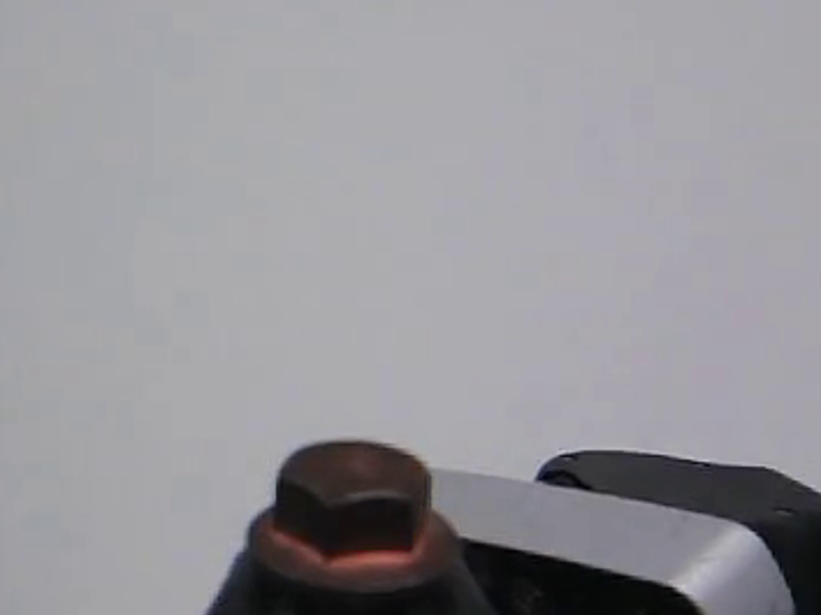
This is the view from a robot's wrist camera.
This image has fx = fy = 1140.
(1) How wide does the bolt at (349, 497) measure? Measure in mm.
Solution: About 14 mm.
